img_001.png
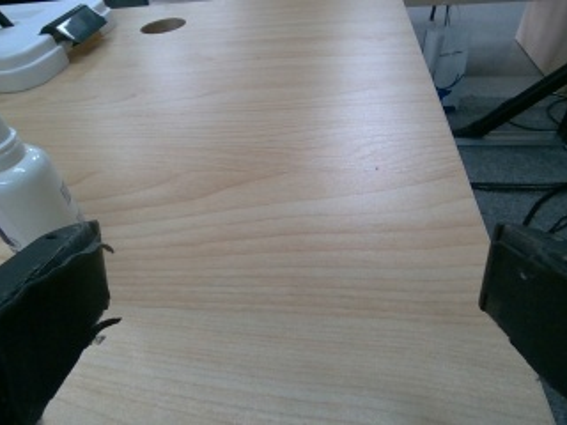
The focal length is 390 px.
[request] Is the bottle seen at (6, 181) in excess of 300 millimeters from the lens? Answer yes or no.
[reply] No
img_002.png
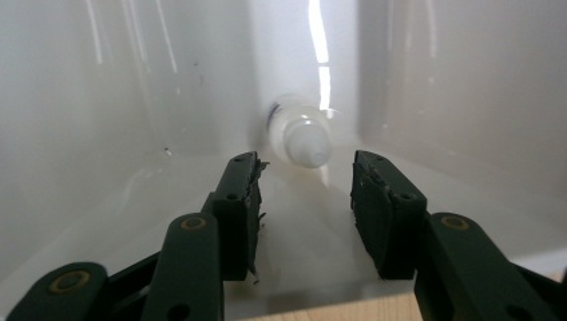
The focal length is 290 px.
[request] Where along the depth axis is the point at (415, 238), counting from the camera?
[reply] About 75 millimeters
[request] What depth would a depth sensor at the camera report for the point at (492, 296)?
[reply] About 49 millimeters
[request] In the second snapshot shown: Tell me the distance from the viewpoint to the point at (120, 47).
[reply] About 161 millimeters
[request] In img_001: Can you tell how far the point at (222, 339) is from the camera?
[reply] About 134 millimeters
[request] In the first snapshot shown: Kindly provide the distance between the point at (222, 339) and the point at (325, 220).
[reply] About 69 millimeters
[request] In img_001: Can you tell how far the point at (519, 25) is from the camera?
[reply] About 1677 millimeters
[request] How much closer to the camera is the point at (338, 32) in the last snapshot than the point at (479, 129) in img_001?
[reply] 1048 millimeters
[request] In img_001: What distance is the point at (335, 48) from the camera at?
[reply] About 318 millimeters
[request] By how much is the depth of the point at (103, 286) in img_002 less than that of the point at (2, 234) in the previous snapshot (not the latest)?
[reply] 84 millimeters
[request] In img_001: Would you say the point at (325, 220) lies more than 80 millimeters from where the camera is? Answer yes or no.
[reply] Yes
